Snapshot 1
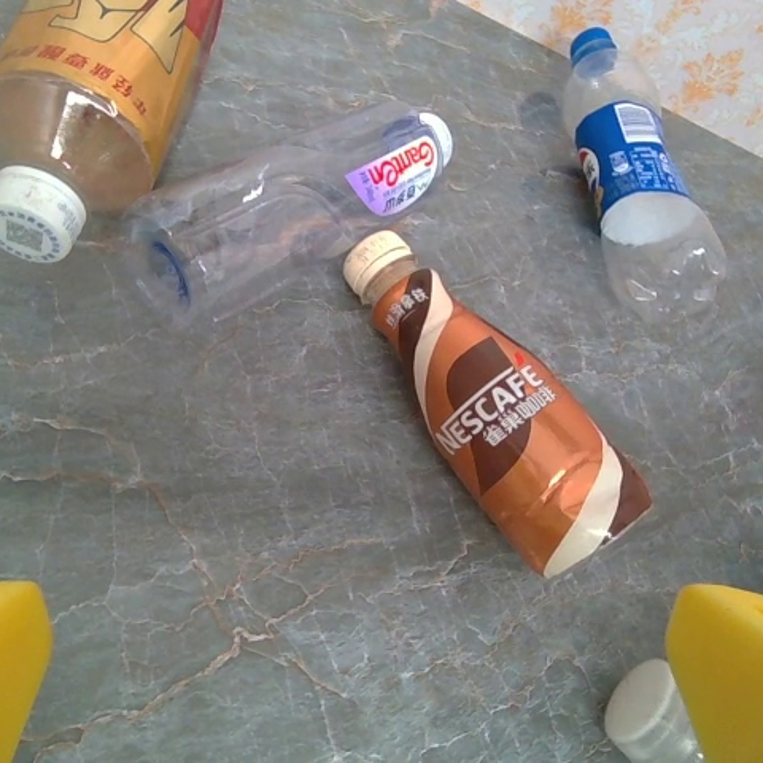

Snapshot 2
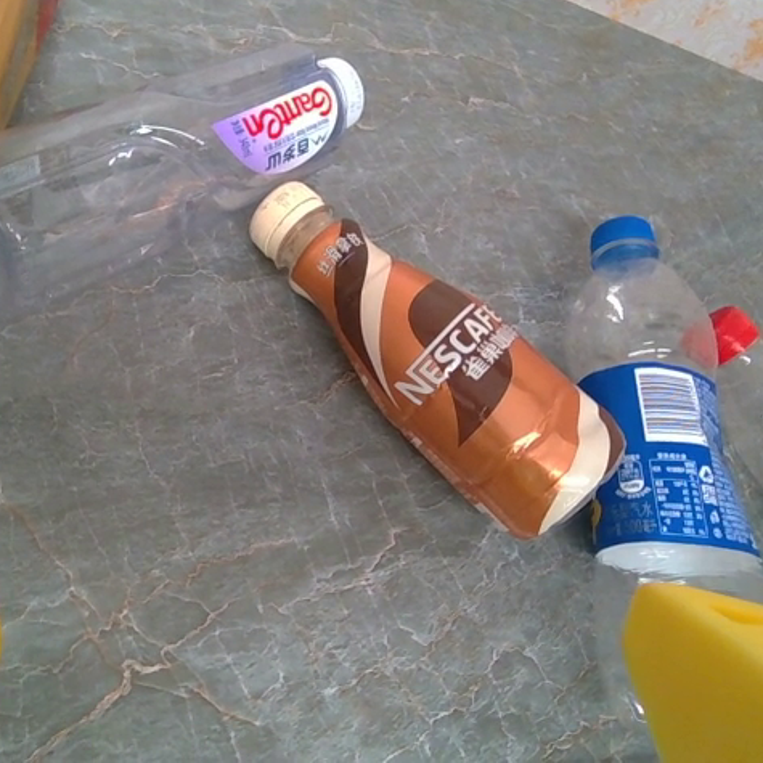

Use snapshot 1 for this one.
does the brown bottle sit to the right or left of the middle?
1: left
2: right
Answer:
2
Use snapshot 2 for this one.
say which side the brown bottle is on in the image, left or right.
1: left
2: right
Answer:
2
